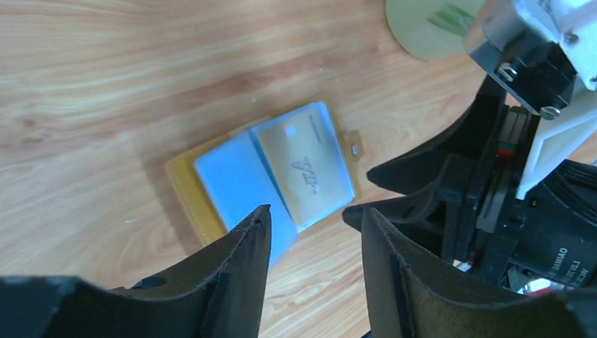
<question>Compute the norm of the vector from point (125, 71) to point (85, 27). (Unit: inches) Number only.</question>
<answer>1.3</answer>
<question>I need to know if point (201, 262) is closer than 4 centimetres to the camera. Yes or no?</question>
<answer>No</answer>
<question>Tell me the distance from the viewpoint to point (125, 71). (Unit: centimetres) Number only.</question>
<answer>24.9</answer>
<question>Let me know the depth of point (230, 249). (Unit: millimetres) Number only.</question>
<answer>97</answer>
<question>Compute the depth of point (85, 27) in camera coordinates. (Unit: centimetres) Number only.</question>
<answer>23.8</answer>
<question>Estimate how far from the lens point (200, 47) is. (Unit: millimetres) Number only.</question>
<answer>269</answer>
